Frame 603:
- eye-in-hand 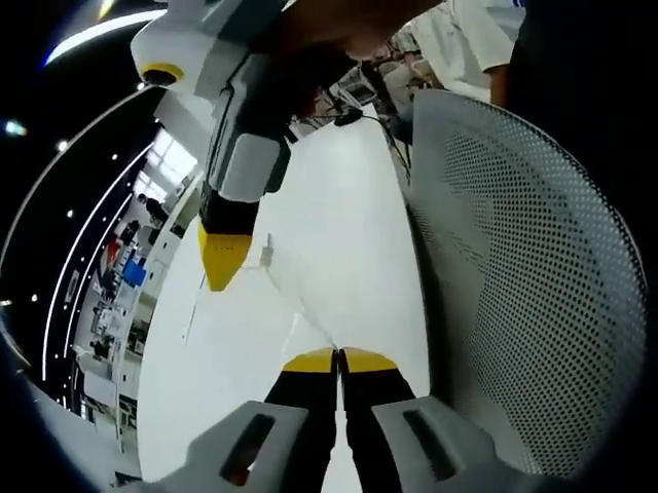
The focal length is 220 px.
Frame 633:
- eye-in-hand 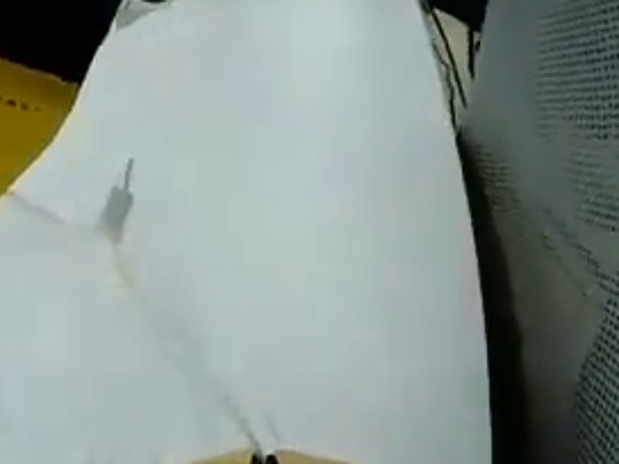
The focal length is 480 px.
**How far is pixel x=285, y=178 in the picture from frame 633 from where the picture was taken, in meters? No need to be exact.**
About 0.35 m.

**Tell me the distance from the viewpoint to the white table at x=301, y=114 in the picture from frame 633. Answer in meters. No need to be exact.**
Roughly 0.39 m.

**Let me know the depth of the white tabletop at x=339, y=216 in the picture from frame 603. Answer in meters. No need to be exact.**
Close to 0.37 m.

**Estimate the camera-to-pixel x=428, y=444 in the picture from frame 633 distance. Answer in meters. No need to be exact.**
About 0.20 m.

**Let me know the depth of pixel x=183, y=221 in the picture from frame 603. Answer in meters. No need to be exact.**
Pixel x=183, y=221 in the picture from frame 603 sits about 3.01 m away.

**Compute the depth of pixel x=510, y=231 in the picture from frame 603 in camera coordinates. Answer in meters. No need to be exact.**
It's 0.11 m away.

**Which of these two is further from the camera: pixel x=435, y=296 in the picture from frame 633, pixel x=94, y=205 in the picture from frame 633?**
The farther one is pixel x=94, y=205 in the picture from frame 633.

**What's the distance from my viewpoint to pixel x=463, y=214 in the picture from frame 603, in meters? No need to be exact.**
It's about 0.17 m away.

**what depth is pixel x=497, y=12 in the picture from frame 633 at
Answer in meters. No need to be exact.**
Maybe 0.23 m.

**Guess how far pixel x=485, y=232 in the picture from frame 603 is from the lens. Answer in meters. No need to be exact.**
I'd say 0.14 m.

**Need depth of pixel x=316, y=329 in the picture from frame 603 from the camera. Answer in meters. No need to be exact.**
The camera is 0.27 m from pixel x=316, y=329 in the picture from frame 603.

